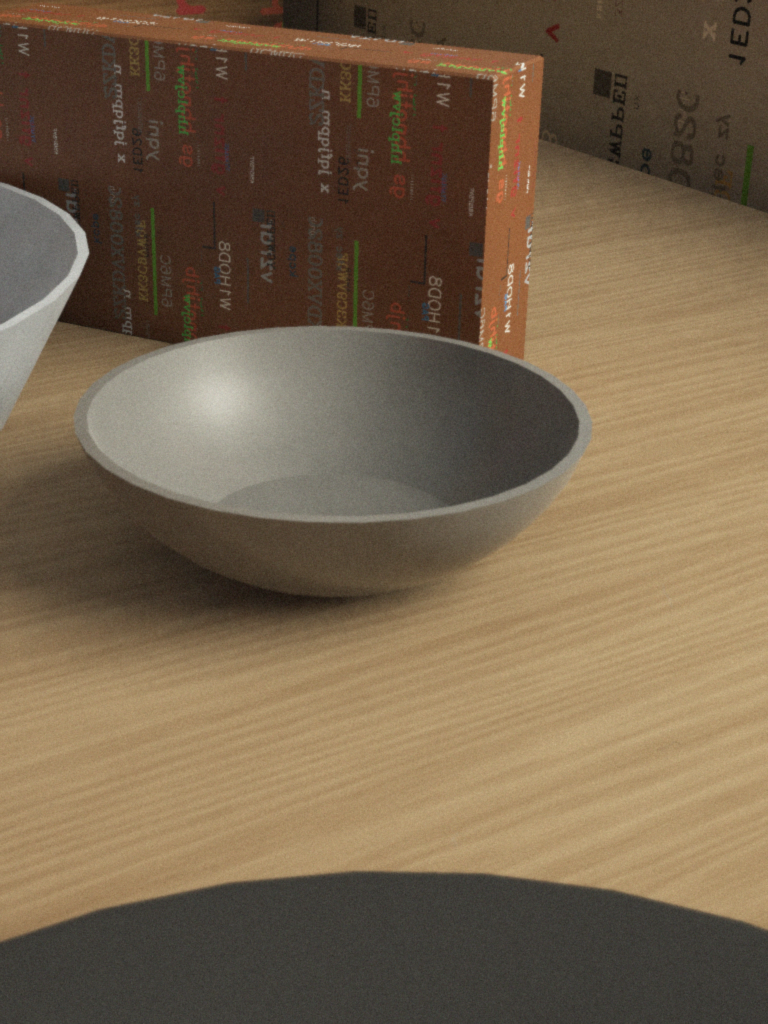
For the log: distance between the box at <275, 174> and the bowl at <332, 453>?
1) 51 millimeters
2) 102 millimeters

2

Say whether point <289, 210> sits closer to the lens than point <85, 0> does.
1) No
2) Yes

2

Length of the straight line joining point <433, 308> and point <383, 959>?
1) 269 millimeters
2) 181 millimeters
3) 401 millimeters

1

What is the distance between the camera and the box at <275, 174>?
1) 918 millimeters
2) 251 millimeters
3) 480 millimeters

3

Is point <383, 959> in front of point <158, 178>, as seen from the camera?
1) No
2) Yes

2

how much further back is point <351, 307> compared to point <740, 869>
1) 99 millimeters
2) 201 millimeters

2

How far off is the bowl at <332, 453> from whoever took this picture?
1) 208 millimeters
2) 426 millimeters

2

